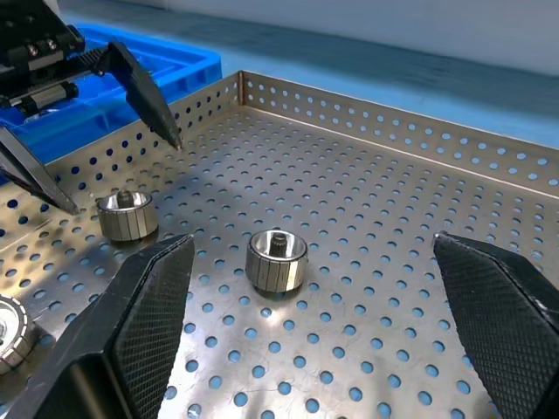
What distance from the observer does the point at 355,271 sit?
0.717ft

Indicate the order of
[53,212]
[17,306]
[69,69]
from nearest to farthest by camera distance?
1. [17,306]
2. [69,69]
3. [53,212]

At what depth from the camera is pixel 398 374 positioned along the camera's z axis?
170 millimetres

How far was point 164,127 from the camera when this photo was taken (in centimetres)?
23.0

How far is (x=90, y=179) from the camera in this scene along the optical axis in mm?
264

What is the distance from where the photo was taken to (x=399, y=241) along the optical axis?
23.9 centimetres

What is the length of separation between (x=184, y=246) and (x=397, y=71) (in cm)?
47.8

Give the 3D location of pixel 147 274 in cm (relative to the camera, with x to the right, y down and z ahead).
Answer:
(-2.6, 1.4, 7.2)

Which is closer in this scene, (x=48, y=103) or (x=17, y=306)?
(x=17, y=306)

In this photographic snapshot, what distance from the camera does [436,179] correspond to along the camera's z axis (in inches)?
11.57

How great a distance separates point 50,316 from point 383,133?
29.9 cm

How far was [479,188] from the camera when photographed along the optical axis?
0.938 feet

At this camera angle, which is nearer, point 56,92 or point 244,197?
point 56,92

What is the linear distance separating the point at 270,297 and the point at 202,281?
4.4 cm

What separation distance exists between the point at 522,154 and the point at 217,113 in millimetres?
285

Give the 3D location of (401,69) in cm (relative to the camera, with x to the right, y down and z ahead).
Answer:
(18.3, -19.9, 48.2)

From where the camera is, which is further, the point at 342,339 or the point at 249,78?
the point at 249,78

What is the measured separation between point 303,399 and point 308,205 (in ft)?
0.463

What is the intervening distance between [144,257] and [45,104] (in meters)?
0.183

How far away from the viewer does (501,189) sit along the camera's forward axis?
0.284 meters

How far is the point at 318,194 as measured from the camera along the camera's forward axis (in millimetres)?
277

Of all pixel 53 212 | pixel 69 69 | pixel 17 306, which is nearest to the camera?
pixel 17 306

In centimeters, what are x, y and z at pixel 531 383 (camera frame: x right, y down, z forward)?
(4.8, 3.2, 6.2)
